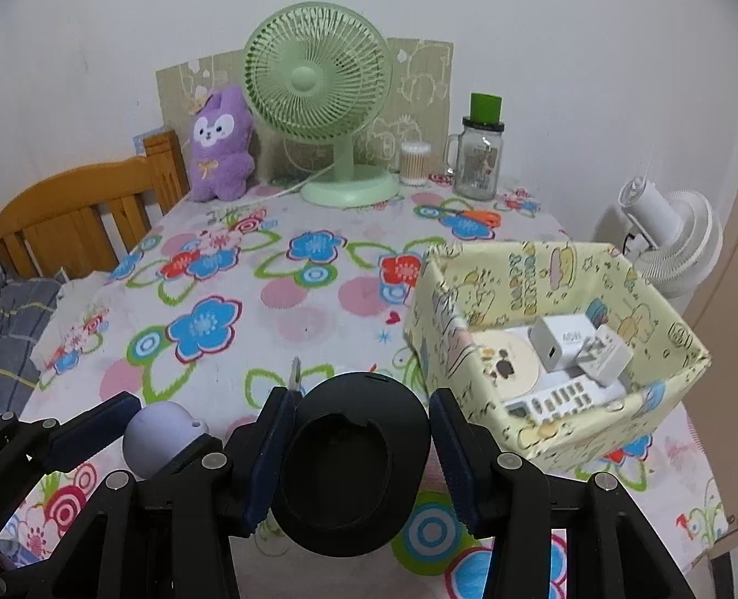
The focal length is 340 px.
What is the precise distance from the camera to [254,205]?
54.5 centimetres

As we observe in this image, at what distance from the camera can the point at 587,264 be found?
26.0 centimetres

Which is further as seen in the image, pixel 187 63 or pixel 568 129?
pixel 568 129

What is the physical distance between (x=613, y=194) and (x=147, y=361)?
38.63 inches

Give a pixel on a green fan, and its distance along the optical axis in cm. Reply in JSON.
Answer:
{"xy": [321, 95], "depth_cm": 37.7}

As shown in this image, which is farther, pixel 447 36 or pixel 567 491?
pixel 447 36

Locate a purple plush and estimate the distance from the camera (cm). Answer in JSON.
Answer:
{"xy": [219, 147], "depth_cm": 51.7}

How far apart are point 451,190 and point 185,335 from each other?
0.495m

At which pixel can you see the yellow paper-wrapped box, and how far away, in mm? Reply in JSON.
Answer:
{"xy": [556, 429], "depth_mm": 124}

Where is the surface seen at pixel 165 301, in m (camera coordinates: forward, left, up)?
(0.350, 0.242, 0.000)

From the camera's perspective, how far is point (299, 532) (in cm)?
9.4

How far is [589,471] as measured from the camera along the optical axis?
0.630 ft

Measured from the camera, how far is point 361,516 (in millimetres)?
95

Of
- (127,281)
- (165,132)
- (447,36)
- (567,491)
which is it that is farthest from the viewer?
(165,132)

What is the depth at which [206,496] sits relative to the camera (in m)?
0.060

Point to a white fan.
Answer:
(677, 243)

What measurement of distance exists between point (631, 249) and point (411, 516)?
74.0 centimetres

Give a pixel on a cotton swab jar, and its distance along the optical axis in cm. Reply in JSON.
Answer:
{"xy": [415, 163], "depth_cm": 57.3}

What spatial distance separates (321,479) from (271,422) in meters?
0.029

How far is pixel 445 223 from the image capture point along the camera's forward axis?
47.7cm

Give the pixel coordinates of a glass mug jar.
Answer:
[480, 155]

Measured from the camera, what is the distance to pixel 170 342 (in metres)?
0.298

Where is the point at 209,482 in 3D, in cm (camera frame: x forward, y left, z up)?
(6.5, 3.8, -4.3)
